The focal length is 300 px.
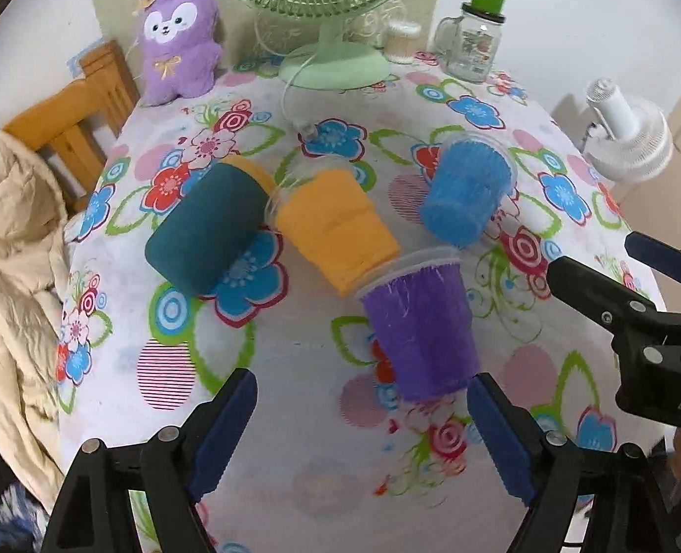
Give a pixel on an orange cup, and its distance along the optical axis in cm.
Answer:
(337, 230), 19.0 cm

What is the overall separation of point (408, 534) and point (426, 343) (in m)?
0.141

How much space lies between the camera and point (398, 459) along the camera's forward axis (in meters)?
0.176

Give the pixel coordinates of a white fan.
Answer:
(628,138)

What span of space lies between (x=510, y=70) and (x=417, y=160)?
0.514 meters

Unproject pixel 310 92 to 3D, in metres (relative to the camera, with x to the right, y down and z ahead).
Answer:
(-0.045, -0.255, 0.365)

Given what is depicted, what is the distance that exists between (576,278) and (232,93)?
0.467 metres

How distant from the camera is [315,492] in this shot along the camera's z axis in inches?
6.51

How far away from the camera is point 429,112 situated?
34.6 cm

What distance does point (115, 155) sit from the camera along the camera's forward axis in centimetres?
32.3

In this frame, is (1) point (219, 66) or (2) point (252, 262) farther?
(1) point (219, 66)

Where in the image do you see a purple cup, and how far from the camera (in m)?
(419, 326), 0.159 m

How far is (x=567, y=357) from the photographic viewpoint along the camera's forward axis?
20.3 cm

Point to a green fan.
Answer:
(327, 10)

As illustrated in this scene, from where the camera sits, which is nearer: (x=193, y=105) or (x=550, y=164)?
(x=550, y=164)

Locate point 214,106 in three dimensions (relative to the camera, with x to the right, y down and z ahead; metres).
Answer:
(-0.182, -0.243, 0.357)

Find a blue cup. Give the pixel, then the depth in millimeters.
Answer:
(468, 198), 208 millimeters

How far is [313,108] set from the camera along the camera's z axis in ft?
1.131

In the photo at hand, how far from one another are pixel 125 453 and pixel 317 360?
15.3 centimetres

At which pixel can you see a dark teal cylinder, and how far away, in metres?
[209,227], 0.203 metres

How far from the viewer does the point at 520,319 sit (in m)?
0.220

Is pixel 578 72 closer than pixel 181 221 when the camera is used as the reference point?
No

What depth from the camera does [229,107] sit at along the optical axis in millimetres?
354
